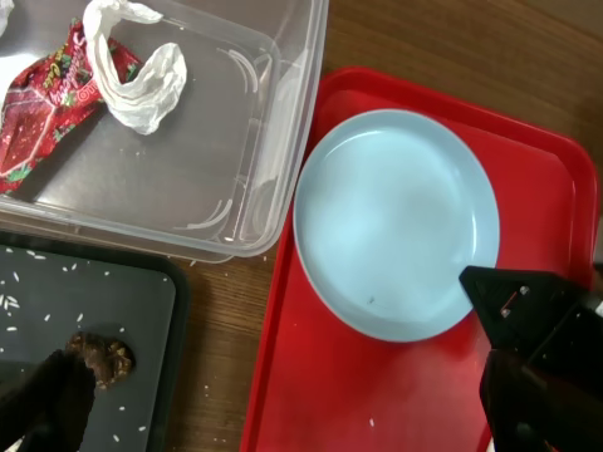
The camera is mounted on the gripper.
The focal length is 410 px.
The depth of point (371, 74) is 0.343 m.
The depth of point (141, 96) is 0.275 m.
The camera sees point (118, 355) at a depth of 0.266 m.
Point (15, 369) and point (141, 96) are 0.200 m apart.
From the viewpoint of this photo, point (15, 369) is 0.257 m away.
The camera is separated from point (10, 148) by 0.256 m.
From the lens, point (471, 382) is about 0.353 m away.
